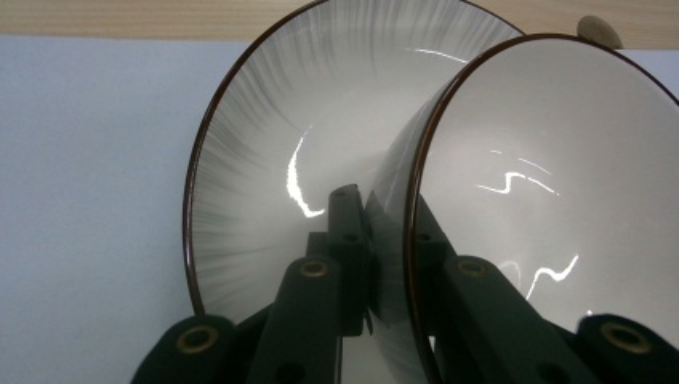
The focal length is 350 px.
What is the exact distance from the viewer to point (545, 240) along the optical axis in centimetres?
12.3

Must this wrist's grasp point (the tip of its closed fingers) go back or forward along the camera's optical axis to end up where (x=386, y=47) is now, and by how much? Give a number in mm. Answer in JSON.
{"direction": "forward", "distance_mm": 30}

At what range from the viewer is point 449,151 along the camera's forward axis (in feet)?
0.401

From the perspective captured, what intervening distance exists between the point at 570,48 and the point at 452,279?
7.0 cm

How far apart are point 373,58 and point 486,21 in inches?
2.02

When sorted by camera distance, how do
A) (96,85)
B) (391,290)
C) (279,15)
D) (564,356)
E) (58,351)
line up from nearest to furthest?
(564,356)
(391,290)
(58,351)
(96,85)
(279,15)

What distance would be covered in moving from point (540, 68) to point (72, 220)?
0.473 ft

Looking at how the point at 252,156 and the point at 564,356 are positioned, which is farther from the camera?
the point at 252,156

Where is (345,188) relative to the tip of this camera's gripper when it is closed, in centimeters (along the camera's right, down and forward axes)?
(-0.8, -0.8, 1.6)

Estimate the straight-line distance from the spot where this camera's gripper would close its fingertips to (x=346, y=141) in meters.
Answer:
0.037

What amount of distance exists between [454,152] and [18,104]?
0.473ft

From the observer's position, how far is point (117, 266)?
108 mm

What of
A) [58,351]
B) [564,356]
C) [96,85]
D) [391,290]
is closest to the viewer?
[564,356]

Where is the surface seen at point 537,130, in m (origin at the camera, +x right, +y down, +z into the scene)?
(0.064, -0.020, 0.111)

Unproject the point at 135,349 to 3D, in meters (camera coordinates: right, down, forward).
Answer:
(-0.061, 0.048, 0.104)

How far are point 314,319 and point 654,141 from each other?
10.6 cm

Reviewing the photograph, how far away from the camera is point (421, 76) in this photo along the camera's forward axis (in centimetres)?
15.2

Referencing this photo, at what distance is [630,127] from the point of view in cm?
9.8

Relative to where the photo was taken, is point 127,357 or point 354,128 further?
point 354,128

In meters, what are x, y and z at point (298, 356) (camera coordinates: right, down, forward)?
(-0.006, 0.023, 0.049)

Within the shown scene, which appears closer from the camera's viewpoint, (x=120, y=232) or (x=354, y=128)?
(x=120, y=232)

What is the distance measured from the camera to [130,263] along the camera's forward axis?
0.358 ft

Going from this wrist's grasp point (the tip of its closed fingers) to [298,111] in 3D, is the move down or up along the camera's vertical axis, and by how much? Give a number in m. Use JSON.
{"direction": "up", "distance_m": 0.036}

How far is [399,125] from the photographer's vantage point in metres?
0.147

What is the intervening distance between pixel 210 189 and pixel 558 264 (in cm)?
11.8

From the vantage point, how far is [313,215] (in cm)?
12.7

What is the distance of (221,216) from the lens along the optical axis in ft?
0.336
